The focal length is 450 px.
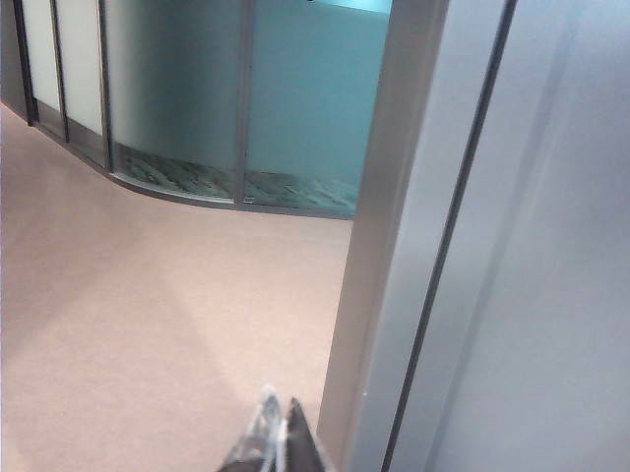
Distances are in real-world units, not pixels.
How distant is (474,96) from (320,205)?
161.2cm

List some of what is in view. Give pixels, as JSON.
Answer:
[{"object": "grey post", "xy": [388, 247]}]

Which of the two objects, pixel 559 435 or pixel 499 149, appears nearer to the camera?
pixel 499 149

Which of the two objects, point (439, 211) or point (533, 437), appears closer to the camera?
point (439, 211)

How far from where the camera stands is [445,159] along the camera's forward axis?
20.1cm

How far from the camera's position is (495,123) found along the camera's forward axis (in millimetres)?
197

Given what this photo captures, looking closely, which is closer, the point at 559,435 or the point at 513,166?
the point at 513,166

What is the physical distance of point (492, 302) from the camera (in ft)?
0.814

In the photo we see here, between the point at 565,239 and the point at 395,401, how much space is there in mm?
130

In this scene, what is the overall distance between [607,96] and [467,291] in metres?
0.113

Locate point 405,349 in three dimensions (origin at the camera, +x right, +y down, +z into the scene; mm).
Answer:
(44, 61, 244)

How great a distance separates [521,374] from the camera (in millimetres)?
273

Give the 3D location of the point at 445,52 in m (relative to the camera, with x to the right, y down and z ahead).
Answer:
(0.049, -0.075, 0.181)

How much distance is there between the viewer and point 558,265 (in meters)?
0.244

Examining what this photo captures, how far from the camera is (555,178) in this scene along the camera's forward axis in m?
0.222

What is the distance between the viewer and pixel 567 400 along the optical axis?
28.6 centimetres

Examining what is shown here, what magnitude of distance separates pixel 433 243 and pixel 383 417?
11.4 cm

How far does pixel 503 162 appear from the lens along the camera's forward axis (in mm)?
206
